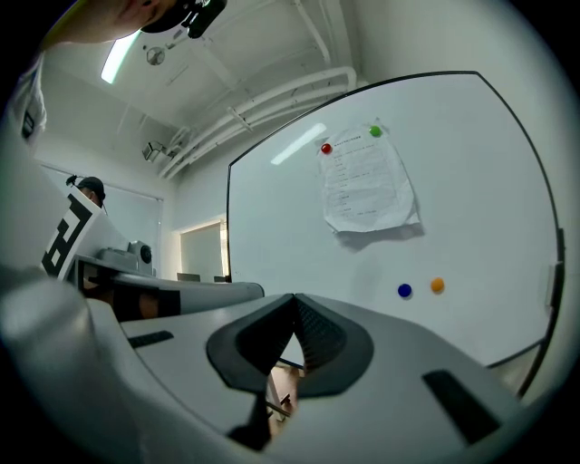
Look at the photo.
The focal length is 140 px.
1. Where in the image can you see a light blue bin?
no light blue bin in view
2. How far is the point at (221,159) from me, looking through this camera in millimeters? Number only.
1818
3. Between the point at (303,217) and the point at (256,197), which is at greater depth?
point at (256,197)
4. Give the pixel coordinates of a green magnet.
(376,131)
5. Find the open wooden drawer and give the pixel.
not in view
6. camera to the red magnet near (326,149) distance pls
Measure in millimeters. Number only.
356
